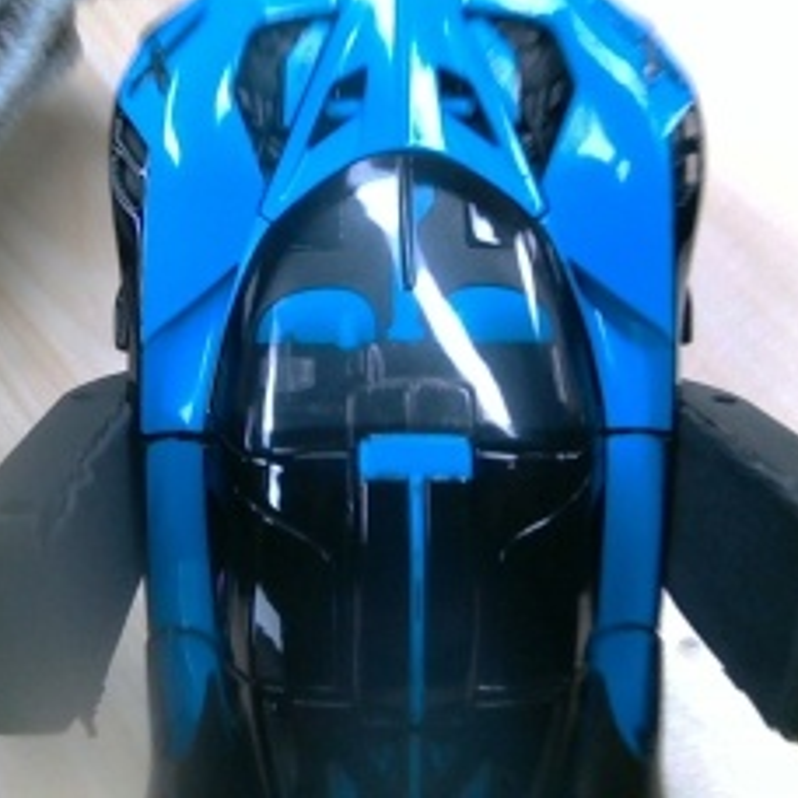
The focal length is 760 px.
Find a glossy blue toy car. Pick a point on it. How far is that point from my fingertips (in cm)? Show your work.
Where the fingertips would meet: pixel (384, 421), depth: about 11.2 cm
Glossy blue toy car: pixel (404, 162), depth: about 8.0 cm
Ahead = object depth - fingertip depth = 8.0 - 11.2 = -3.2 cm
Right of the fingertips: about 0.0 cm
Down from the fingertips: about -2.9 cm
Straight-line distance = sqrt(ahead^2 + right^2 + down^2) = sqrt((-3.2)^2 + 0.0^2 + (-2.9)^2) = 4.3 cm
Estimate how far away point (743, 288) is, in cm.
15.0
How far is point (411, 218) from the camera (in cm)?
7.9
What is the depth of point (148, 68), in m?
0.084
